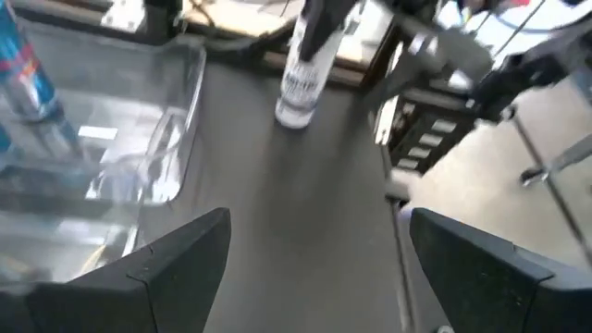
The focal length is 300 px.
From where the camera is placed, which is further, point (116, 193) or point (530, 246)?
point (530, 246)

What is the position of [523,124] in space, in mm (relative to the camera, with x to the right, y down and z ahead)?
(1727, -347, 2280)

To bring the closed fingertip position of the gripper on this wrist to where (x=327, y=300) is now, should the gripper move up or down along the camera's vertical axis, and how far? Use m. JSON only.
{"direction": "down", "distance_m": 0.120}

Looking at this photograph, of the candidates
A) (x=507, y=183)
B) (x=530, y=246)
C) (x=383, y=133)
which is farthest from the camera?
(x=507, y=183)

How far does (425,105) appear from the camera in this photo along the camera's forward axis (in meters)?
0.57

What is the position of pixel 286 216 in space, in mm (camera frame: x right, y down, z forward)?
(-15, 57, 363)

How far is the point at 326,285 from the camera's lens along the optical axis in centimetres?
32.6

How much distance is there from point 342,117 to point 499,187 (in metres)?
1.72

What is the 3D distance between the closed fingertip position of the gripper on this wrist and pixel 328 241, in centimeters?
25.9

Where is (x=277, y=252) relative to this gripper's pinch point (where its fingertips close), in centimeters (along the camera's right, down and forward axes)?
(-3.4, 7.3, 22.5)

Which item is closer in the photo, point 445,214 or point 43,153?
point 43,153

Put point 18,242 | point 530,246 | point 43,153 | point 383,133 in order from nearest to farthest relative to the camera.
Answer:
point 18,242 < point 43,153 < point 383,133 < point 530,246

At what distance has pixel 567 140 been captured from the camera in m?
2.29

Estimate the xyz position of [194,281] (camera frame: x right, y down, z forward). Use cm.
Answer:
(-2.7, 2.9, 7.7)

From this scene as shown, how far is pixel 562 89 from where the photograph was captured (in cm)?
283.6

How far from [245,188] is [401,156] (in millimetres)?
435

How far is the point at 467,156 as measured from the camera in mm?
1878

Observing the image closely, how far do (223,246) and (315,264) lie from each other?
0.843ft

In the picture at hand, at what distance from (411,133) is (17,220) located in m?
0.61

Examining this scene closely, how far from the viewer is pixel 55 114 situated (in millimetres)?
353

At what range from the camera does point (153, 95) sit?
0.42m

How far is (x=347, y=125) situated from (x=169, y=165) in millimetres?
275

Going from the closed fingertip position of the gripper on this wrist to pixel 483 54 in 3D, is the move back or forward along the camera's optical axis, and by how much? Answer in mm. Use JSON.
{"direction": "forward", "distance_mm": 79}

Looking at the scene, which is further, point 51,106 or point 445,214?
point 445,214

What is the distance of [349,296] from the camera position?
32.6cm

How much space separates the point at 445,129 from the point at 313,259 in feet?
1.39

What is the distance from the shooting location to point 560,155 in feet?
5.69
